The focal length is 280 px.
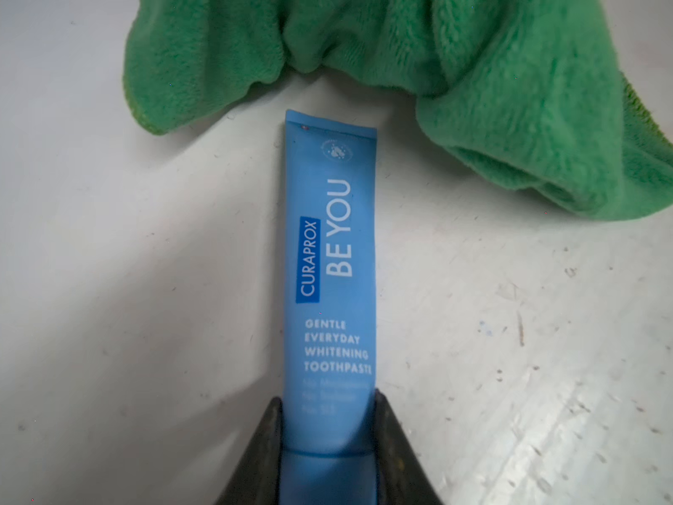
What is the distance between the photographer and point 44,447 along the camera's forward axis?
0.102m

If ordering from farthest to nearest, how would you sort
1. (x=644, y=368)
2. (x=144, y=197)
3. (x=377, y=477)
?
1. (x=144, y=197)
2. (x=644, y=368)
3. (x=377, y=477)

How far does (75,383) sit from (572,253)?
203 millimetres

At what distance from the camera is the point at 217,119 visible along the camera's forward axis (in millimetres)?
149

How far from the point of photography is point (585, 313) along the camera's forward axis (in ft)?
0.357

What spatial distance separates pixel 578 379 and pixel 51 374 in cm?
20.0

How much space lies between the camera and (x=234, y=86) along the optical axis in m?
0.128

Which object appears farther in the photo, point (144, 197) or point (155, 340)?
point (144, 197)

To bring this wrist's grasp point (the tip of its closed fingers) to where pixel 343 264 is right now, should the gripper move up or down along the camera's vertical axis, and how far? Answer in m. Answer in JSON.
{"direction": "up", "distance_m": 0.045}

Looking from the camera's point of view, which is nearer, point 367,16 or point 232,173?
point 367,16

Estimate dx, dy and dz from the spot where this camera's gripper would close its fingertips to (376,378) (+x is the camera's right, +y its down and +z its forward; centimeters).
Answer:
(1.9, -0.6, 0.9)

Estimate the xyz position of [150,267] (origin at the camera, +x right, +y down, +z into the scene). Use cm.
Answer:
(-8.3, 0.6, 12.3)

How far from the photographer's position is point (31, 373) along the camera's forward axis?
111mm

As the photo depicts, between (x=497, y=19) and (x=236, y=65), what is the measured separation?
10.1cm

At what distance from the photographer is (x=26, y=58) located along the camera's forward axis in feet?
0.586

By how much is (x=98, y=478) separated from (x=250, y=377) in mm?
62

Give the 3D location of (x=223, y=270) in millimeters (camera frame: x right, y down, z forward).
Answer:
(-49, 7, 121)

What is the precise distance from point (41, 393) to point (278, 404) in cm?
10.2

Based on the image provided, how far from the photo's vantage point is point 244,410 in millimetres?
104

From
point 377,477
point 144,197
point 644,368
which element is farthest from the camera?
point 144,197

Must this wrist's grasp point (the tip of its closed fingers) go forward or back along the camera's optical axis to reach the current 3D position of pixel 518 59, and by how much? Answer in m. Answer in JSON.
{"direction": "back", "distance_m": 0.020}

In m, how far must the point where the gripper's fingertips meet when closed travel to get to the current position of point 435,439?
0.039

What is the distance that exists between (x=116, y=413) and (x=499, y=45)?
170 millimetres

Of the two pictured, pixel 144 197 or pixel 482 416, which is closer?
pixel 482 416

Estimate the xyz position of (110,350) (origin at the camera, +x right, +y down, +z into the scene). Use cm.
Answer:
(-9.3, 3.8, 11.2)

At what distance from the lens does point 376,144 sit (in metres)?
0.138

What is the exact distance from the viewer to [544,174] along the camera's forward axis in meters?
0.087
